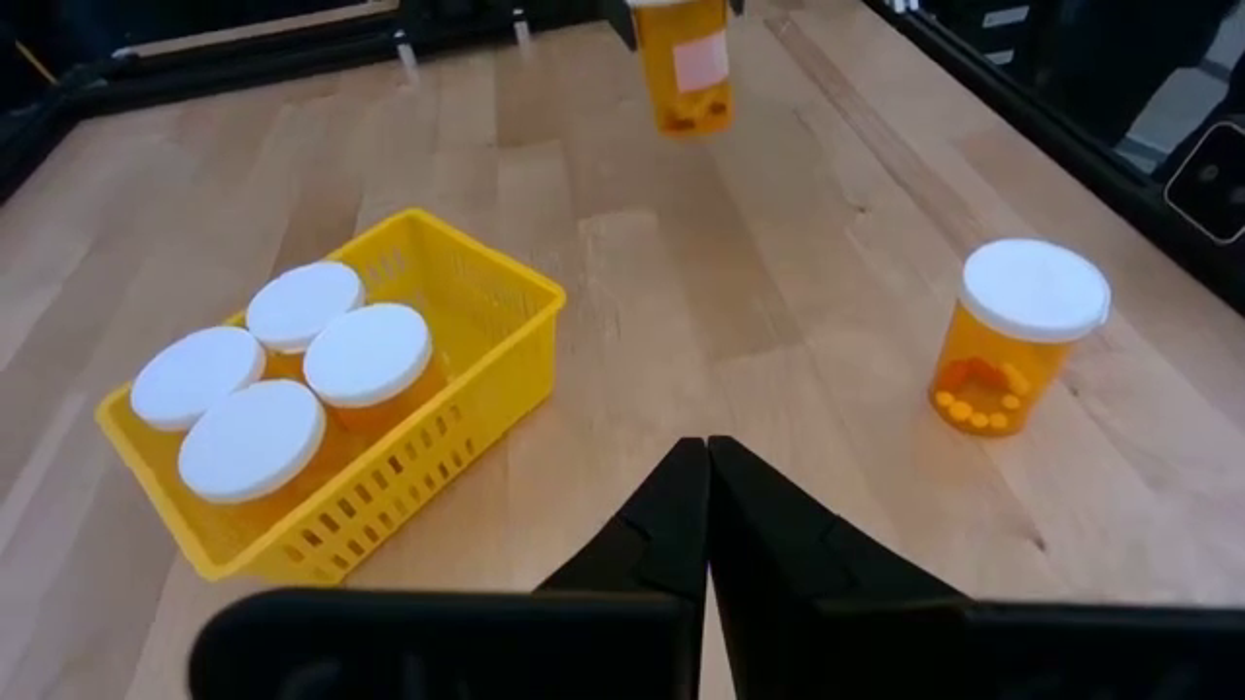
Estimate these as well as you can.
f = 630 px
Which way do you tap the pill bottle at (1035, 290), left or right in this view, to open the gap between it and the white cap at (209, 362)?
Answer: right
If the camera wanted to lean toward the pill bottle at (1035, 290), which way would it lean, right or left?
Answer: right
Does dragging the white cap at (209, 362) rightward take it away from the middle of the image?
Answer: no
